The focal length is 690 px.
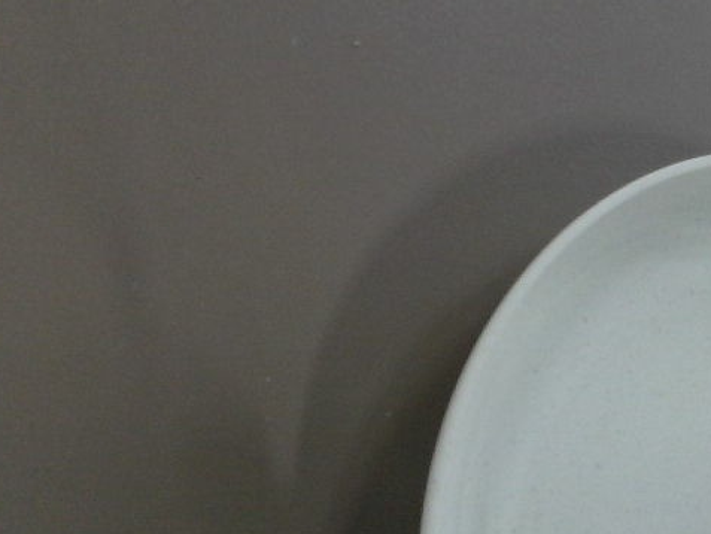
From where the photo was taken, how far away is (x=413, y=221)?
17.7 centimetres

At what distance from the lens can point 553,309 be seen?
6.84 inches

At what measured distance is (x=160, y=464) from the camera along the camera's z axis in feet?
0.519

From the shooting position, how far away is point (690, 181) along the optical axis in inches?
6.80

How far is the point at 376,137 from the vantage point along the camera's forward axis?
0.175 metres

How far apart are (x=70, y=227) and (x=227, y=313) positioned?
3.9 cm

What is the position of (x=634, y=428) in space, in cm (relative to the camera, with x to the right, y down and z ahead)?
(7.4, 4.3, 18.4)

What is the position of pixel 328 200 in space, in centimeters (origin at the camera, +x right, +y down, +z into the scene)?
(-0.7, -1.6, 17.1)

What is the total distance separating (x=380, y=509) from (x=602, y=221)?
0.294 ft

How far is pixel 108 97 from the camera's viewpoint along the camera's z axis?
0.158m

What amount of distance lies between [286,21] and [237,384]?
0.291 feet

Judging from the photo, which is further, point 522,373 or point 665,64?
point 665,64

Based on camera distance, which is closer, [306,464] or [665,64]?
[306,464]

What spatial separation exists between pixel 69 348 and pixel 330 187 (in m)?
0.069

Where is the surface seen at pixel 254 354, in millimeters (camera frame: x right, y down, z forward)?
(-24, 20, 165)

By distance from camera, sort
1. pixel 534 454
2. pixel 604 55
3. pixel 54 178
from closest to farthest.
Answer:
1. pixel 54 178
2. pixel 534 454
3. pixel 604 55

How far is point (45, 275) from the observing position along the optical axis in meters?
0.153

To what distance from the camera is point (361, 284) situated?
0.173 meters

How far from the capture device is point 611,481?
181 millimetres

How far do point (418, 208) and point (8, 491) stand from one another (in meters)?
0.112

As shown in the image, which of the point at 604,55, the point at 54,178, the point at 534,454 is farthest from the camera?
the point at 604,55

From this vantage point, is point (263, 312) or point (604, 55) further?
point (604, 55)

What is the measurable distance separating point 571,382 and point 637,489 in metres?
0.035
